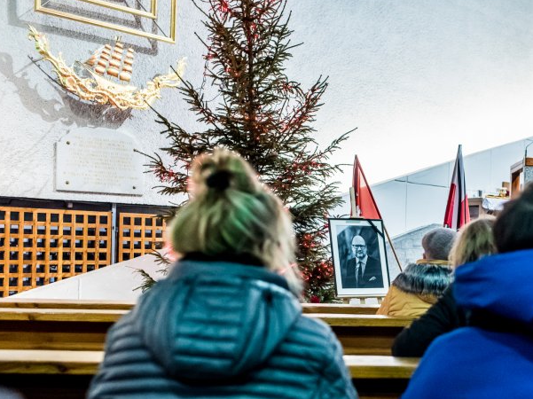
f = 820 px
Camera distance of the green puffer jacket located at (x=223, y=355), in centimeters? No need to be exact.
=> 159 cm
